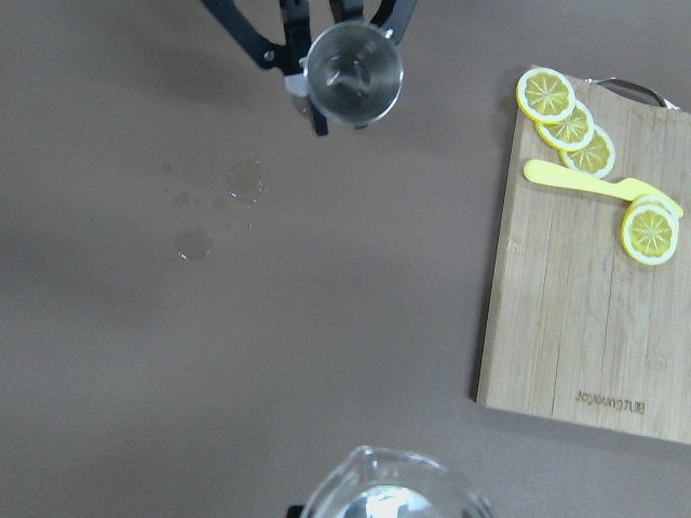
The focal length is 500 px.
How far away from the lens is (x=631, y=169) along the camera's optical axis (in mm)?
486

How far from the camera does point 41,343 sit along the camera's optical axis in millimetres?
381

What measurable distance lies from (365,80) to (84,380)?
30.7 centimetres

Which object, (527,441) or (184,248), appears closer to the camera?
(184,248)

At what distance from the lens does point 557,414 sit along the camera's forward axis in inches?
17.12

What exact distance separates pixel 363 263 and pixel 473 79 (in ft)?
0.71

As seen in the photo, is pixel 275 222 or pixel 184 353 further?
pixel 275 222

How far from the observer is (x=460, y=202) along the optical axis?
1.531 ft

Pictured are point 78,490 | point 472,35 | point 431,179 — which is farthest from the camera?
point 472,35

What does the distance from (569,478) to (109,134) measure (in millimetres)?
498

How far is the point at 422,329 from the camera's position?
1.447ft

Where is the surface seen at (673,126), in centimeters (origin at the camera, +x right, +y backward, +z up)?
(33.0, -50.4, 13.3)

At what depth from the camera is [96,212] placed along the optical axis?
0.40 meters

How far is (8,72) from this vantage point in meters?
0.41

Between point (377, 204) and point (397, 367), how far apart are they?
14.5 centimetres

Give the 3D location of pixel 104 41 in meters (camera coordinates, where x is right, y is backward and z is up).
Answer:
(-0.207, -0.425, 0.184)

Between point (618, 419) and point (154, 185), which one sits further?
point (618, 419)

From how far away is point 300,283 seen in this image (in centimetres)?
42.7

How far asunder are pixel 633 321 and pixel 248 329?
1.150 ft

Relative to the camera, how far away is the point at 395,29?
277mm

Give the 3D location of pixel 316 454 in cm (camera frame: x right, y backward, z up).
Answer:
(-2.4, -40.8, -16.1)

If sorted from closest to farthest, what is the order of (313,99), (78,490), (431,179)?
(313,99)
(78,490)
(431,179)

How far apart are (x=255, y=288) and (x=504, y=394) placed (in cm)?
23.1
